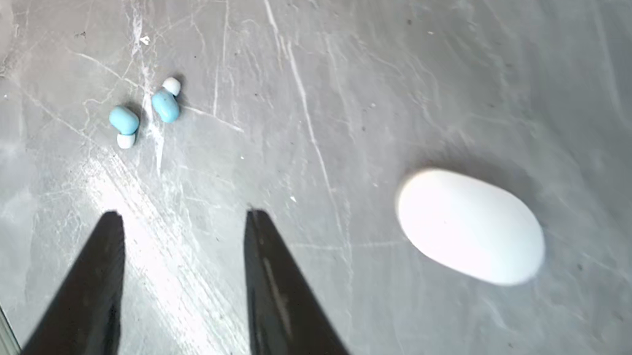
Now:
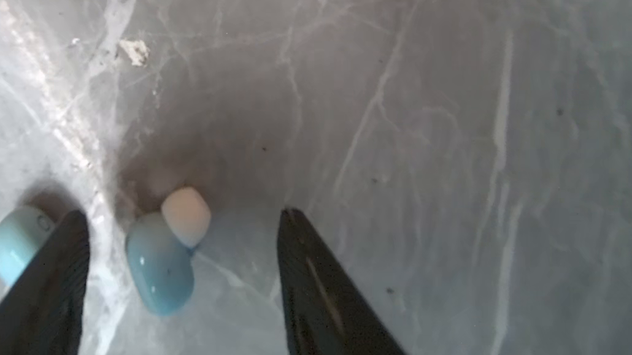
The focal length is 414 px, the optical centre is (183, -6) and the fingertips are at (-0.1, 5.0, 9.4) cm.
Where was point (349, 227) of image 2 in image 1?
[233, 75]
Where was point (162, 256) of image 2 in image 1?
[165, 100]
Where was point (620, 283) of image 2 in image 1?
[339, 58]
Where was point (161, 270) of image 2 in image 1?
[164, 100]
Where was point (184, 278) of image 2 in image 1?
[177, 107]
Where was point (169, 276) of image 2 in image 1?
[167, 102]
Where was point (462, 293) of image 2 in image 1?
[282, 85]
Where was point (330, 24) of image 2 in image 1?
[204, 7]
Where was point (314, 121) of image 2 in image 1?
[209, 41]
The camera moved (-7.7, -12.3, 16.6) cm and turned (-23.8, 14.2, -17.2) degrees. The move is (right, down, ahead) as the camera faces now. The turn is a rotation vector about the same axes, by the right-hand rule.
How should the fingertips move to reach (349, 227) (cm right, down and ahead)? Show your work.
In image 1: (233, 75)
Lens distortion: small
Without the rotation = (233, 75) rotated by (23.8, -14.2, 17.2) degrees = (130, -102)
Parallax in y = -102 - 227 = -329 px
Pixels from centre = -102 - (-6) = -96 px
Depth = (focal length · move down - pixels from centre · move ahead) / parallax = (414 · (-12.3) - (-96) · 16.6) / (-329) = (-5092.2 - (-1593.6)) / (-329) = -3498.6 / (-329) = 10.6 cm
Right of the camera ≈ 4.3 cm
Down from the camera ≈ 5.6 cm
Offset = (right, down, depth) - fingertips = (4.3, 5.6, 10.6) - (-0.1, 5.0, 9.4) = (4.4, 0.6, 1.2) cm
Between the fingers? maybe
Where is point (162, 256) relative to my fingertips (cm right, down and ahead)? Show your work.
In image 1: (165, 100)
Lens distortion: small
Without the rotation = (165, 100) rotated by (23.8, -14.2, 17.2) degrees = (54, -99)
Parallax in y = -99 - 256 = -355 px
Pixels from centre = -99 - (-6) = -93 px
Depth = (focal length · move down - pixels from centre · move ahead) / parallax = (414 · (-12.3) - (-93) · 16.6) / (-355) = (-5092.2 - (-1543.8)) / (-355) = -3548.4 / (-355) = 10.0 cm
Right of the camera ≈ -0.5 cm
Down from the camera ≈ 5.9 cm
Offset = (right, down, depth) - fingertips = (-0.5, 5.9, 10.0) - (-0.1, 5.0, 9.4) = (-0.4, 0.9, 0.6) cm
Between the fingers? maybe
